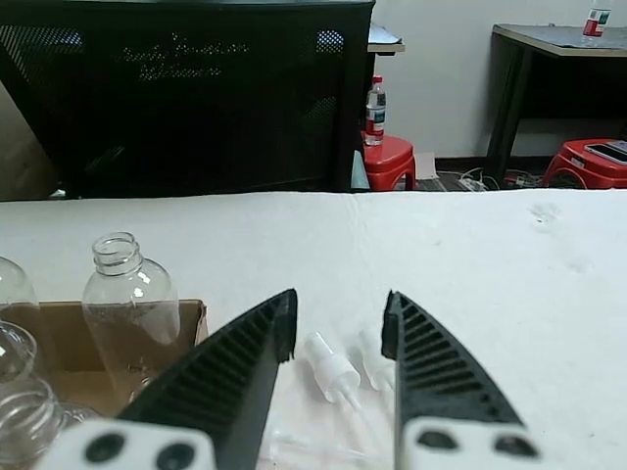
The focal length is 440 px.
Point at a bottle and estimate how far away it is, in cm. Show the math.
Pixel: (375, 103)
Endpoints: (373, 145), (377, 76)
Size in the image = sqrt((377 - 373)**2 + (145 - 76)**2) = 69 px
Physical size ~ 20.8 cm
Distance from the camera = focal length * physical size / size in the image = 440 * 20.8 / 69 = 132.6 cm
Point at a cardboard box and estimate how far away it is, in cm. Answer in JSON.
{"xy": [76, 374], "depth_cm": 27.3}
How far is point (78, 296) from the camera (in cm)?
33.9
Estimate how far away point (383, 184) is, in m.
1.343
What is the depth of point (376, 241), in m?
0.395
